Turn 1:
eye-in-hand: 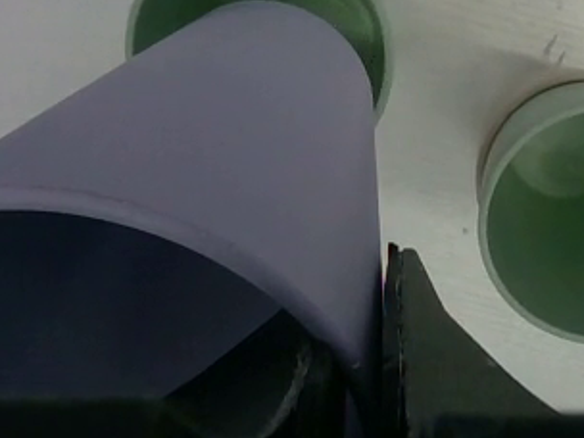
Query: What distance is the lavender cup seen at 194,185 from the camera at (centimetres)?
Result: It's about 9.5 centimeters away.
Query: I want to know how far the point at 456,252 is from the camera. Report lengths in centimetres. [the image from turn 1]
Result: Roughly 38.2 centimeters.
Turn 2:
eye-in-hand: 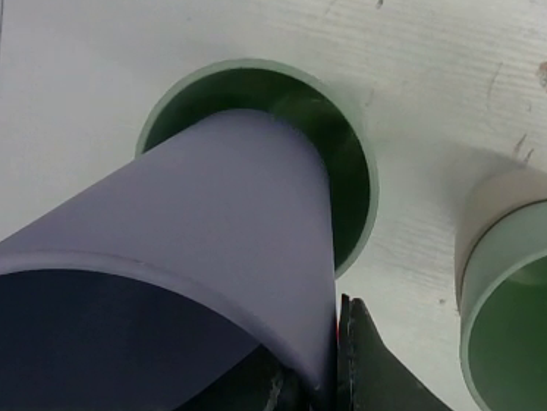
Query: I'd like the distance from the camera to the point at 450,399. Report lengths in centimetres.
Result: It's about 34.4 centimeters away.
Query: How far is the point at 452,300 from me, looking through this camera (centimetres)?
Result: Somewhere near 32.8 centimeters.
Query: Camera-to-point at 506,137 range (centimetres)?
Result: That's 29.9 centimeters.
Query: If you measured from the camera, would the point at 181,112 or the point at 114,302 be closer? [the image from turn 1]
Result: The point at 181,112, by the look of it.
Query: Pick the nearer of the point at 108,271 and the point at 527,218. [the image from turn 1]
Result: I'd say the point at 108,271.
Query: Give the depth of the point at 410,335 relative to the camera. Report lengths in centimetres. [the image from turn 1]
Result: It's roughly 9.4 centimeters from the lens.
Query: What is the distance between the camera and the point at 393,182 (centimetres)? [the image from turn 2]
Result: 32.0 centimeters, roughly.
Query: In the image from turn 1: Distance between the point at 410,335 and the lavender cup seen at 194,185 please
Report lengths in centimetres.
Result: My estimate is 3.3 centimeters.
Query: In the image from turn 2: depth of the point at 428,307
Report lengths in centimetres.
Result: Roughly 33.3 centimeters from the viewpoint.
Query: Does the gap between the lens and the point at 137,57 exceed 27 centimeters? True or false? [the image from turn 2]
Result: True
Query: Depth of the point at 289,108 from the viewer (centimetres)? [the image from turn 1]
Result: It's about 12.8 centimeters away.
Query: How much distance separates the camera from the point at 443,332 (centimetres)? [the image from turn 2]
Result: I'd say 33.5 centimeters.
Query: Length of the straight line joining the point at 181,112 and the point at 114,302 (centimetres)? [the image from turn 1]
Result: They're about 5.3 centimeters apart.
